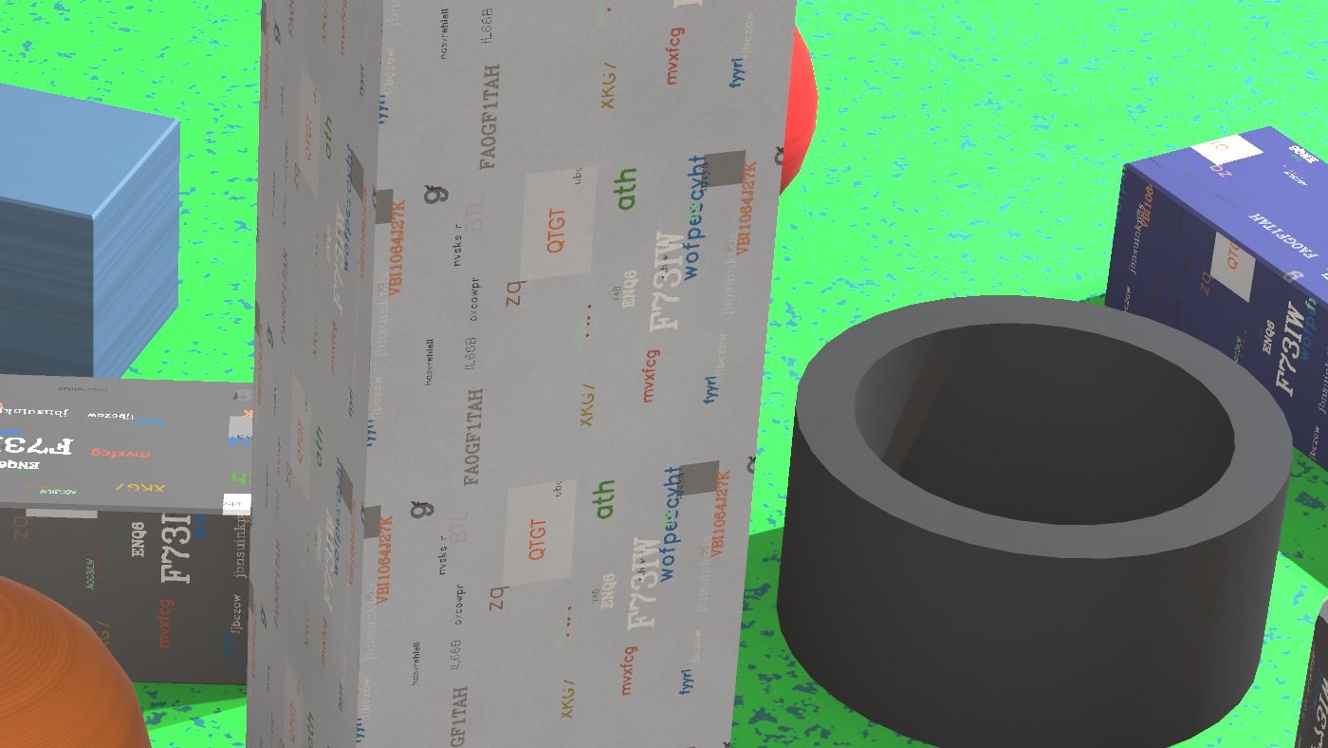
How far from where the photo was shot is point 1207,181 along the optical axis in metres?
1.00

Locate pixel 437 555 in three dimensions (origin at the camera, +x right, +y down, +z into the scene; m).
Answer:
(-0.038, 0.031, 0.753)

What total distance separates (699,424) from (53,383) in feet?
0.59

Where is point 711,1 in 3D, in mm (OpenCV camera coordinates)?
(8, -60, 714)

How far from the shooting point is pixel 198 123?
106.8cm

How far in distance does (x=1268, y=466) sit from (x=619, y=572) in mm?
166

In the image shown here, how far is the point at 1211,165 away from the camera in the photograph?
3.289 feet

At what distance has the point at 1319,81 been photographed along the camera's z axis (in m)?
1.13

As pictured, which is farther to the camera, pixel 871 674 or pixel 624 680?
pixel 871 674

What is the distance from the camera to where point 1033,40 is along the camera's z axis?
3.727 feet

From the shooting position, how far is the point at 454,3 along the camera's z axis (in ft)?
2.29

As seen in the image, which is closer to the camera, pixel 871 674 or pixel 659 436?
pixel 659 436

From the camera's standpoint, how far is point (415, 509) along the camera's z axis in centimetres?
74.6

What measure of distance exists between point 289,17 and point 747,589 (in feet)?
0.68

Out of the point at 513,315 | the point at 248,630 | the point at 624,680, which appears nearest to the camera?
the point at 513,315

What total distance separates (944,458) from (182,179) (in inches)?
8.49

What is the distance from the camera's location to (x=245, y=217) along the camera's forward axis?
1.03 metres

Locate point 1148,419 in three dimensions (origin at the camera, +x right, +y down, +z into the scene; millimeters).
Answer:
(100, 9, 917)

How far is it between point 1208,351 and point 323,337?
23.0cm

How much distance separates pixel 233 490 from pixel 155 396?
0.123 ft

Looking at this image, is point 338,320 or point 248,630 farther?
point 248,630

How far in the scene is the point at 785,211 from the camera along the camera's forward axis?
105.0 cm

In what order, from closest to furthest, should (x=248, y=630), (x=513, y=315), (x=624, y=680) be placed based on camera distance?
(x=513, y=315) < (x=624, y=680) < (x=248, y=630)
